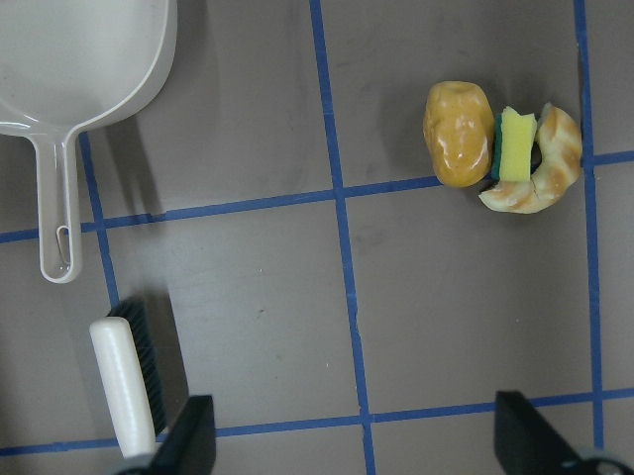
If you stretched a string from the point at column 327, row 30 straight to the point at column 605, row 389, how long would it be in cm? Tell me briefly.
Close to 45.0cm.
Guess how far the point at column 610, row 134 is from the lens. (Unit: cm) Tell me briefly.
It's about 42.8cm away.
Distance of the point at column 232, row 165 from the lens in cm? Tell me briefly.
About 45.0cm from the camera.
